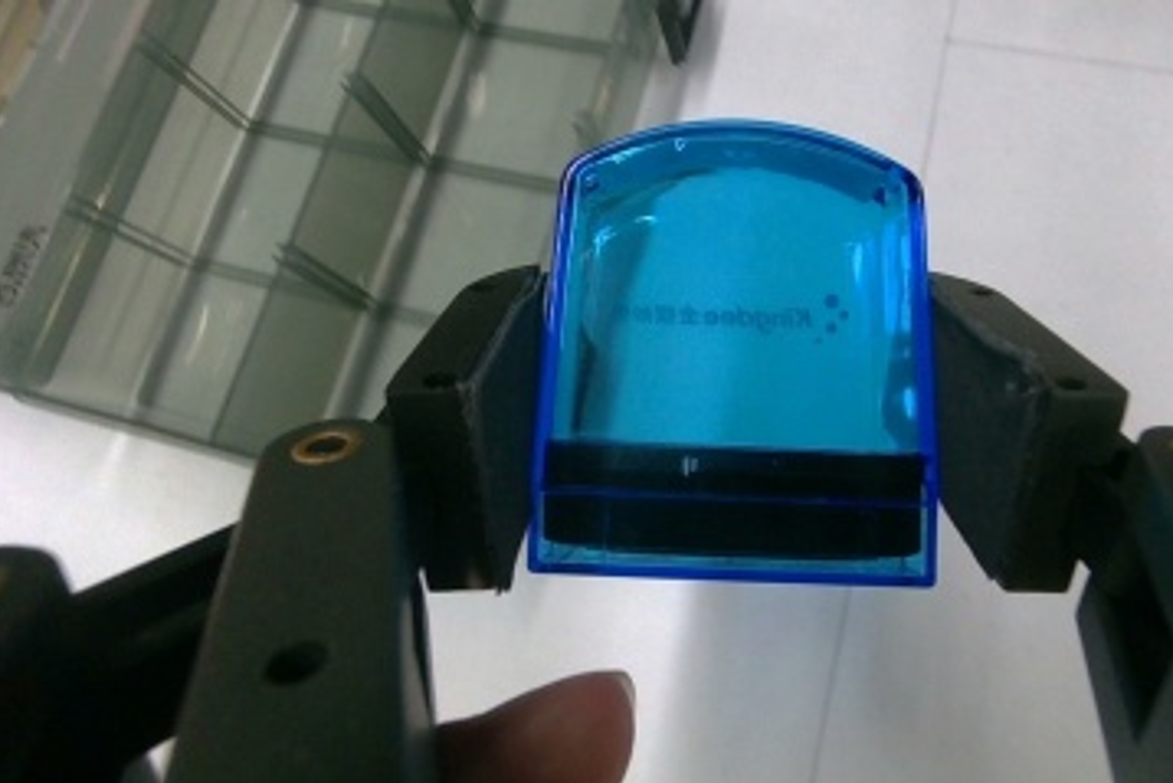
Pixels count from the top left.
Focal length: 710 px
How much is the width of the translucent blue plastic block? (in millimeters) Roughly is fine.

About 52 millimeters, judging by the image.

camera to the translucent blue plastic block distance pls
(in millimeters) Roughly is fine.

The camera is 93 millimeters from the translucent blue plastic block.

